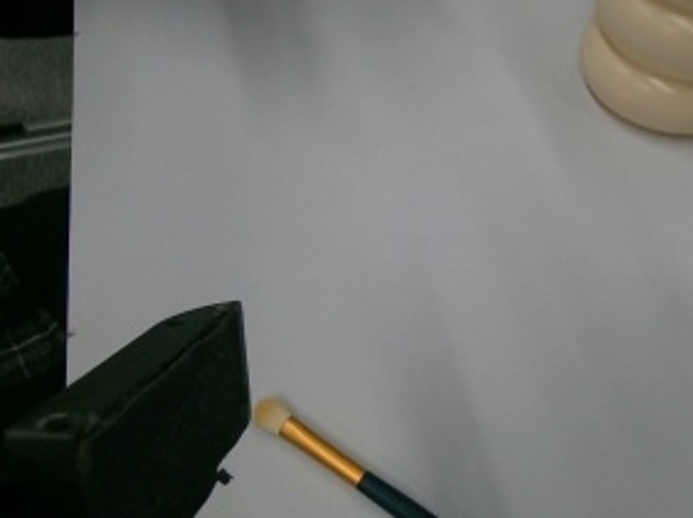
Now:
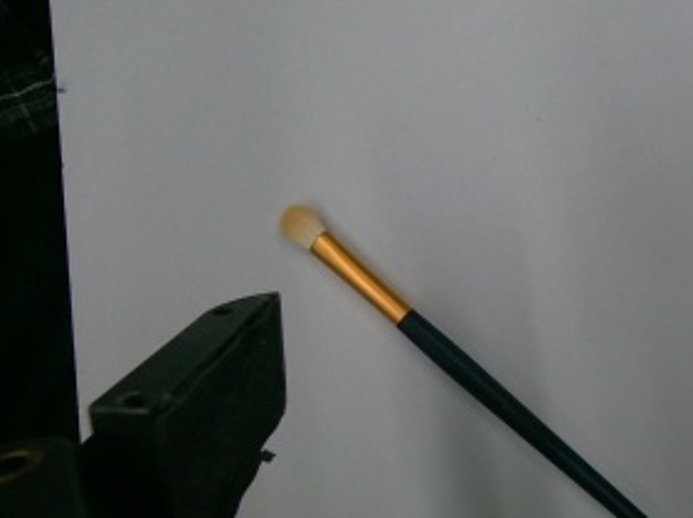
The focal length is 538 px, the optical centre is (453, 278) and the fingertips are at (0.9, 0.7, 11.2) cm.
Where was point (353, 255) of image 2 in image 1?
[317, 433]
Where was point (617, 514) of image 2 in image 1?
out of view
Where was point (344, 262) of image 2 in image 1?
[308, 439]
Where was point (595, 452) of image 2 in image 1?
out of view
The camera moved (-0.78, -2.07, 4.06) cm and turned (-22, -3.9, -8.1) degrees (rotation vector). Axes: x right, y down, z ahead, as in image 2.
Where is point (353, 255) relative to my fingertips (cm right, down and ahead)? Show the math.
Match in image 1: (317, 433)
Lens distortion: small
With the camera's turn undone = (317, 433) rotated by (22, 3.9, 8.1) degrees = (354, 205)
Parallax in y = 205 - 255 = -50 px
Pixels from centre = 205 - 278 = -73 px
Depth = (focal length × move down - pixels from centre × move ahead) / parallax = (538 × (-2.07) - (-73) × 4.06) / (-50) = (-1113.66 - (-296.38)) / (-50) = -817.28 / (-50) = 16.3 cm
Right of the camera = (x - centre x) × depth / focal length = (353 - 453) × 16.3 / 538 = -3.0 cm
Down from the camera = (y - centre y) × depth / focal length = (255 - 278) × 16.3 / 538 = -0.7 cm
From the fingertips = (right, down, depth) - fingertips = (-3.0, -0.7, 16.3) - (0.9, 0.7, 11.2) = (-3.9, -1.4, 5.1) cm
If I closed now, would that point be between the fingertips? no
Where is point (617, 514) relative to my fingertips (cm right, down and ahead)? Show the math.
Match in image 1: out of view, so can't triangulate
Depth by eye ≈ 15.4 cm
Right of the camera = (x - centre x) × depth / focal length = (617 - 453) × 15.4 / 538 = 4.7 cm
Down from the camera = (y - centre y) × depth / focal length = (514 - 278) × 15.4 / 538 = 6.8 cm
From the fingertips = (right, down, depth) - fingertips = (4.7, 6.8, 15.4) - (0.9, 0.7, 11.2) = (3.8, 6.1, 4.2) cm
If I closed now, would that point be between the fingertips? no
